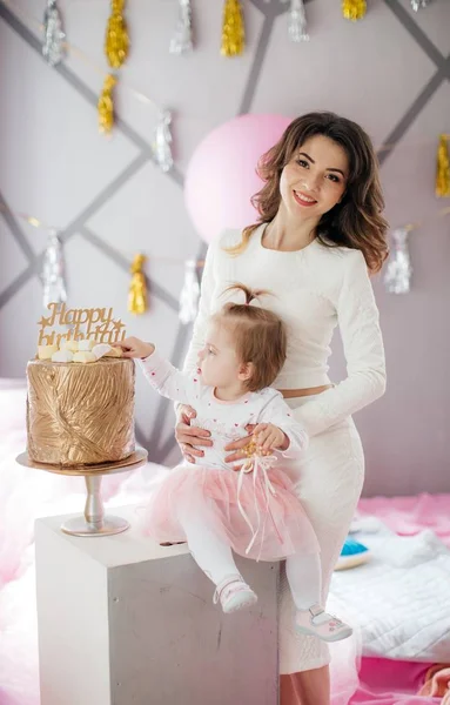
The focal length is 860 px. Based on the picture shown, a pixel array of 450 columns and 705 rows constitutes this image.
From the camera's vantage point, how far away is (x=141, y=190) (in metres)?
3.57

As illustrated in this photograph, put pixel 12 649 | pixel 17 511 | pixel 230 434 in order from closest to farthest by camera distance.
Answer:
pixel 230 434, pixel 12 649, pixel 17 511

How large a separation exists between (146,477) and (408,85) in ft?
6.32

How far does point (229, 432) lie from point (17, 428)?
1675 millimetres

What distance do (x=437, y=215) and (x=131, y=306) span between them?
1342mm

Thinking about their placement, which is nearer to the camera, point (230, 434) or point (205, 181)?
point (230, 434)

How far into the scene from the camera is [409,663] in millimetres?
2414

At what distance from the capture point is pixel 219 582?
61.4 inches

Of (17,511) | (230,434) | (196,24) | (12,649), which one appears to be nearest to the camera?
(230,434)

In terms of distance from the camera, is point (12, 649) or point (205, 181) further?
point (205, 181)

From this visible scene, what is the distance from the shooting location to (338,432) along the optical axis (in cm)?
179

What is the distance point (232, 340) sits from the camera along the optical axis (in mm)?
1691

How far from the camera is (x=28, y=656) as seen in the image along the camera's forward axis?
2.21 meters

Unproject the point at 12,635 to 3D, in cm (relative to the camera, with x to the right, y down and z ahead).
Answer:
(-57, 75, 230)

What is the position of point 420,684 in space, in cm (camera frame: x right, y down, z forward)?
(54, 92, 238)

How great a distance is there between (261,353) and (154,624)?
558 mm

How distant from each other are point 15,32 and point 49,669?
8.73 ft

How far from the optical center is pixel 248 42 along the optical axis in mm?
3506

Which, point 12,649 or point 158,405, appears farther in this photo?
point 158,405

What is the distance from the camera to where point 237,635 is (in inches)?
68.8

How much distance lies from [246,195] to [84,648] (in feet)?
6.23

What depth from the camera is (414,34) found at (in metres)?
3.54

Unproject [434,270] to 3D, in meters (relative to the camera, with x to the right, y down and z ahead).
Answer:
(0.88, -0.35, 3.64)
